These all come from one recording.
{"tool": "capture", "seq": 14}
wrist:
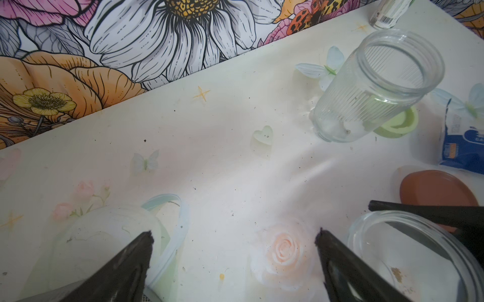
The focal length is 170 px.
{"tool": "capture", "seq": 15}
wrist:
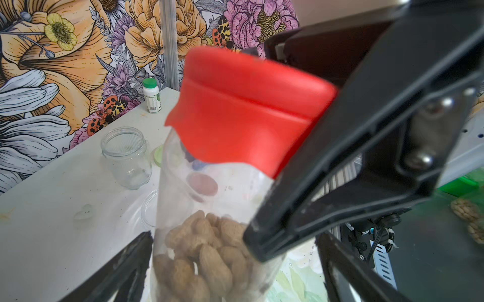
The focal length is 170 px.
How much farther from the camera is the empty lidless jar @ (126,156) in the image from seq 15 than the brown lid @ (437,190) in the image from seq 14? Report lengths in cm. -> 9.8 centimetres
